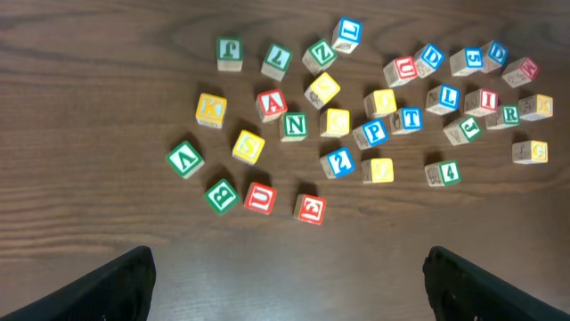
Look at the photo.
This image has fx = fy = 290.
[request] If you pan a magnifier downward starting at the photo's top edge, which of the yellow-topped cube seen at (323, 89) or the yellow-faced cube seen at (250, 143) does it pass over first?
[reply] The yellow-topped cube
[request] If the photo is trimmed a little at a time from the top, which of the yellow-topped cube seen at (323, 89) or the red-lettered cube seen at (312, 204) gets cut off first?
[reply] The yellow-topped cube
[request] In an image editor, if I drag the yellow-faced cube seen at (250, 143) horizontally until it overlaps the gripper, which direction, left or right, do I drag?
[reply] Right
